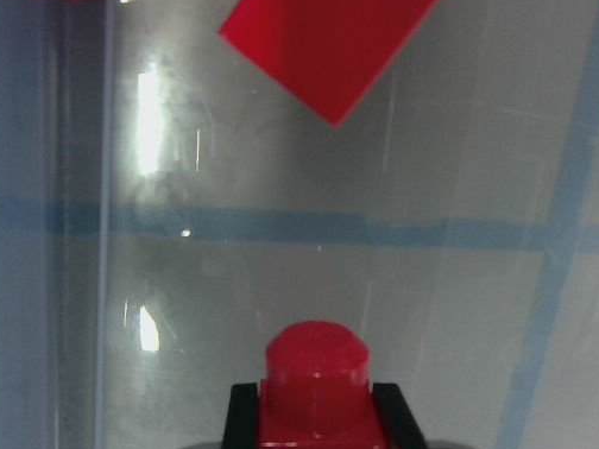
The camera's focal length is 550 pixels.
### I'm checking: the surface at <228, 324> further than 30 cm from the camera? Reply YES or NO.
NO.

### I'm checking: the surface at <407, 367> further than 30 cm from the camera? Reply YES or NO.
NO.

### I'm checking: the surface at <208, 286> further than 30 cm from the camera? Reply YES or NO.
NO.

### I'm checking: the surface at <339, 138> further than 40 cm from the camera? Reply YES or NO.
NO.

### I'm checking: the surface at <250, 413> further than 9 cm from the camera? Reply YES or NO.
YES.

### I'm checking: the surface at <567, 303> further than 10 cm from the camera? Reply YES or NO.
YES.

